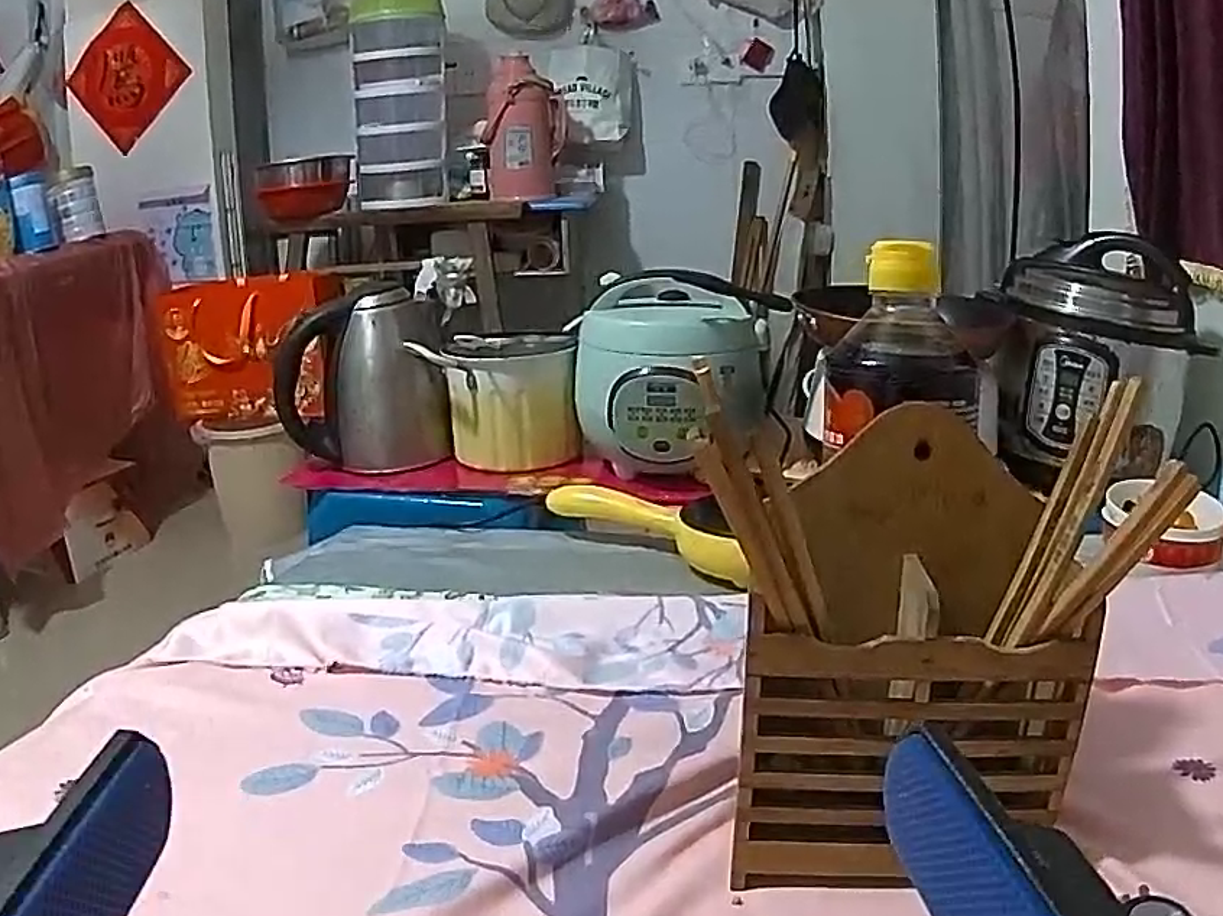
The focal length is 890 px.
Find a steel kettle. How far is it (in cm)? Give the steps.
Location: (385, 400)
Edge pixels: (346, 299), (371, 472)
Size in pixels = sqrt((371 - 346)^2 + (472 - 299)^2) = 175 px
Real size ≈ 21.2 cm
Depth = focal length * real size / size in pixels = 890 * 21.2 / 175 = 107.8 cm
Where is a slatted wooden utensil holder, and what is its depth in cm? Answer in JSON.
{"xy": [915, 486], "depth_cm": 35.3}
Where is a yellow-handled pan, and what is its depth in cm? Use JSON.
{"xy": [698, 530], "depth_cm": 72.0}
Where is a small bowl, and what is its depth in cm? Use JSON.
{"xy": [1196, 543], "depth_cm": 56.4}
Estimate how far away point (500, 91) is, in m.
1.982
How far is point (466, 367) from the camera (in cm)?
101.2
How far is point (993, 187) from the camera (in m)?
1.969
